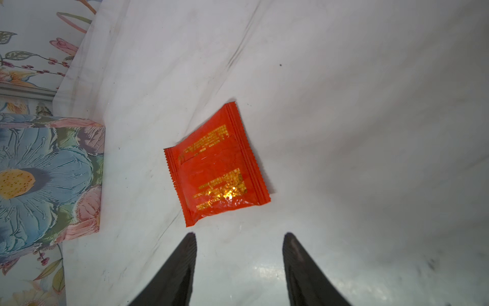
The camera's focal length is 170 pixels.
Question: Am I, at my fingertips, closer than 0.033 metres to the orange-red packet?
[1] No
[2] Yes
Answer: [1]

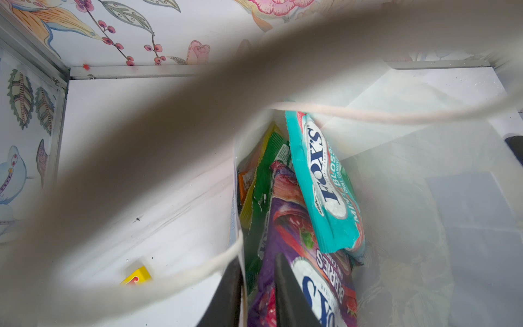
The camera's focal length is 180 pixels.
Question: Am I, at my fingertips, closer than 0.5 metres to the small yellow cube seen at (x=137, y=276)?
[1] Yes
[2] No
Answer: [1]

